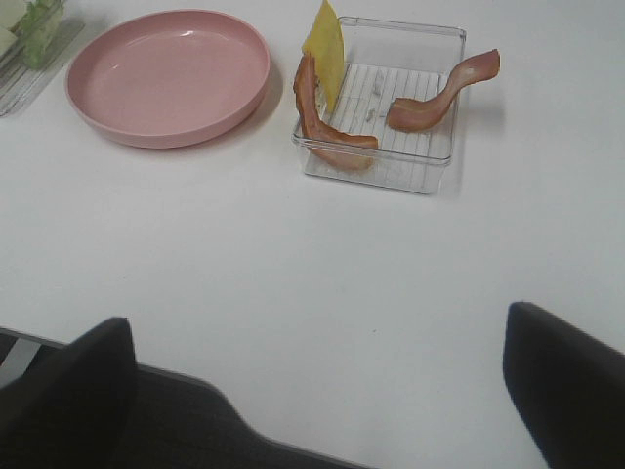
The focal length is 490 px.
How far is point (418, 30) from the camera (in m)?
0.499
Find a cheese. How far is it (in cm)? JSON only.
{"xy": [324, 43], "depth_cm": 45.1}
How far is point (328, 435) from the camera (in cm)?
30.7
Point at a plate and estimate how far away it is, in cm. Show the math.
Pixel: (170, 78)
Opposite edges: (70, 99), (270, 59)
Apparent size = √((270 − 70)² + (99 − 59)²) = 204 px
Real size ≈ 19.4 cm
Depth = focal length × real size / apparent size = 490 × 19.4 / 204 = 46.6 cm
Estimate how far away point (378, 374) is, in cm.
32.9
